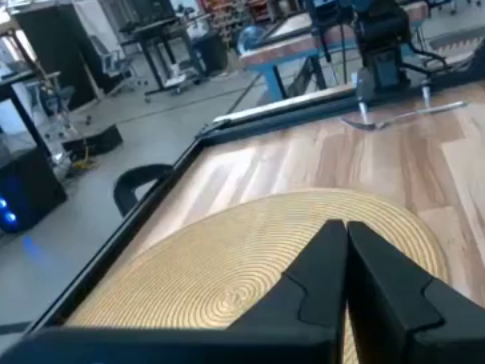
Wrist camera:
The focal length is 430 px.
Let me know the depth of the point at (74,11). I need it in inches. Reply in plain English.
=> Measured from the camera, the point at (74,11) is 175in away.
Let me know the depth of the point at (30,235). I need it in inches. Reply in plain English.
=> Measured from the camera, the point at (30,235) is 132in away.
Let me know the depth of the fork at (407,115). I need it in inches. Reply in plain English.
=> Measured from the camera, the fork at (407,115) is 25in away.
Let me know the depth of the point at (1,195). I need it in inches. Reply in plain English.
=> Measured from the camera, the point at (1,195) is 133in away.
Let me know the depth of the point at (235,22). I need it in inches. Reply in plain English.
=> Measured from the camera, the point at (235,22) is 177in away.
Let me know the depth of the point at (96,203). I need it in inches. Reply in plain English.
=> Measured from the camera, the point at (96,203) is 136in away.
